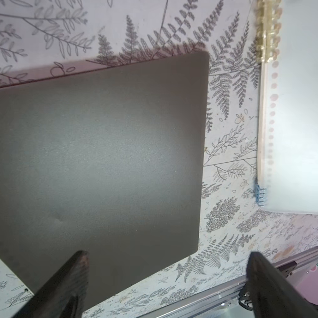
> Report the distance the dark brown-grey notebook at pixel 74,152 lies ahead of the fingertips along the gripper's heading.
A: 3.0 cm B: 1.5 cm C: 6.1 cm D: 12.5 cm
C
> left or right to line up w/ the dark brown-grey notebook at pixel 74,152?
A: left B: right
A
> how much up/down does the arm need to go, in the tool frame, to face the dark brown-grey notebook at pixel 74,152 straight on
1.6 cm up
